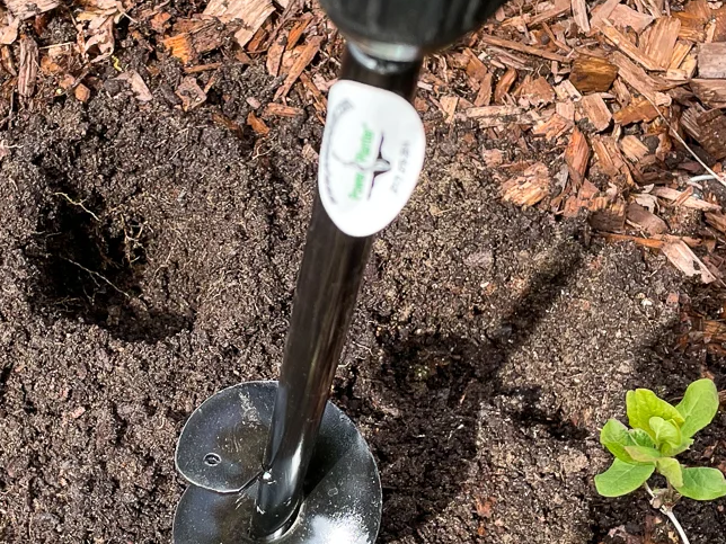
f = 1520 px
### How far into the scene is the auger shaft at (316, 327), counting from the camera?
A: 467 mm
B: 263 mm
A

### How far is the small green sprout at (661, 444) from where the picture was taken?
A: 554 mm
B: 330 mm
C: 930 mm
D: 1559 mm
A

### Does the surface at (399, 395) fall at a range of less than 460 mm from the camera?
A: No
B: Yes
A

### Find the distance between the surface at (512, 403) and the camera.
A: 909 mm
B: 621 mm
B

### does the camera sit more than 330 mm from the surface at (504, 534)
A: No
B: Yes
B

